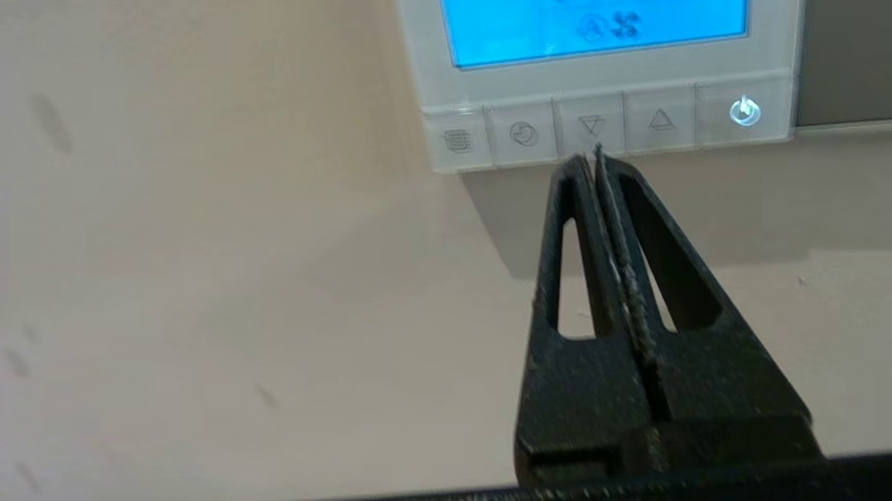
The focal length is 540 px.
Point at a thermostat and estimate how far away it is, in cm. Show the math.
Pixel: (602, 23)
Edges: (406, 38), (799, 38)
Size in the image = 799 - 406 = 393 px
True size ≈ 8.3 cm
Depth = focal length * true size / size in the image = 540 * 8.3 / 393 = 11.4 cm
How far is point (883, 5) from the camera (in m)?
0.108
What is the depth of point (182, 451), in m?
0.213
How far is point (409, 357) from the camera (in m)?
0.180
